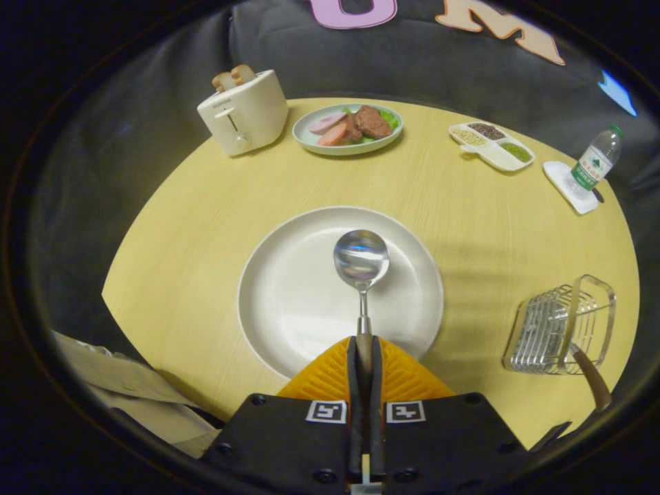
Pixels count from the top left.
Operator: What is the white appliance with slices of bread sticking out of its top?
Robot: A toaster
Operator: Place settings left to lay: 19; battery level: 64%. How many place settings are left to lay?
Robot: There are 19 place settings left to lay.
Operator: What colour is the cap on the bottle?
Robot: The cap on the bottle is green.
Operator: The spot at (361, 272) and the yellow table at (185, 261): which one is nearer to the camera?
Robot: Depth-wise, of the spot at (361, 272) and the yellow table at (185, 261), the nearer is the spot at (361, 272).
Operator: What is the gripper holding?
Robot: The gripper is holding a metal spoon by its handle.
